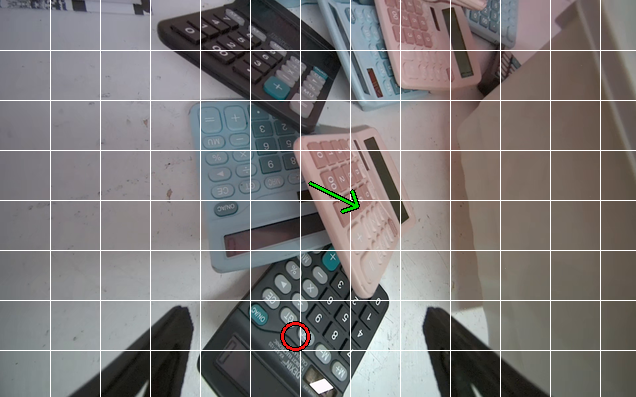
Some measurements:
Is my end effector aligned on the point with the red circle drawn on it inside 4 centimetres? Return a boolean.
False

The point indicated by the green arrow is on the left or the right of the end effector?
Right.

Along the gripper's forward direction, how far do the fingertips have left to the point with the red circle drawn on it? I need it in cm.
Approximately 5.3 centimetres.

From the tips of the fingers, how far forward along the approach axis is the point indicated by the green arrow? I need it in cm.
Approximately 9.7 centimetres.

